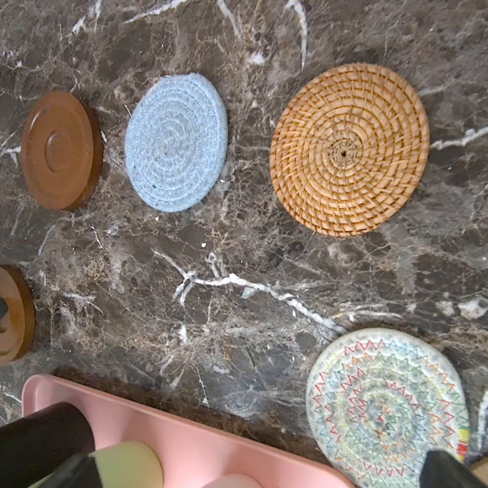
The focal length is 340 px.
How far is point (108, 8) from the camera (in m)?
0.316
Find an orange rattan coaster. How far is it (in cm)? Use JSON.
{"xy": [349, 142], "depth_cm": 22.9}
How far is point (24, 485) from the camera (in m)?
0.287
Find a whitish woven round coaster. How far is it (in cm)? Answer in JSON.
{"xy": [175, 144], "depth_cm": 28.5}
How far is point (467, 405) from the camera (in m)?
0.215
